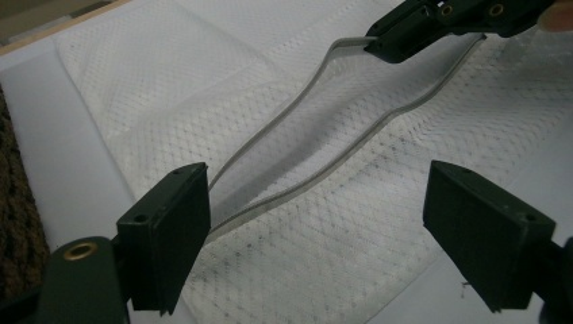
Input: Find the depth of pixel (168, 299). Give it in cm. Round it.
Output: roughly 7 cm
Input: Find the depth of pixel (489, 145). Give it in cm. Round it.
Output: roughly 16 cm
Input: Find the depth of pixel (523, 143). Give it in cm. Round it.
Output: roughly 16 cm
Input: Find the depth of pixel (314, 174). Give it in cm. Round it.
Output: roughly 17 cm
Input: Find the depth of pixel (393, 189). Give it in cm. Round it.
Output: roughly 16 cm
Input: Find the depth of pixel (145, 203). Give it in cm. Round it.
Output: roughly 7 cm
